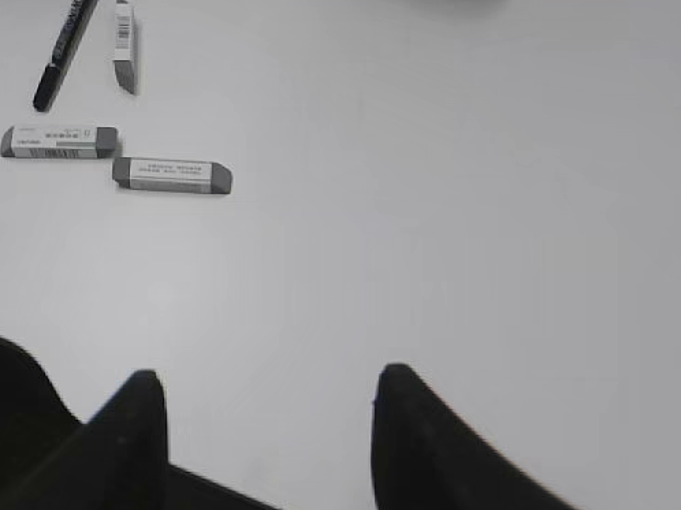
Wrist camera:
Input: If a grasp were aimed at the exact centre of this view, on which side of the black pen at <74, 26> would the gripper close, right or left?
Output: right
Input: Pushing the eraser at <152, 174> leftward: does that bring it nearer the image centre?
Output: no
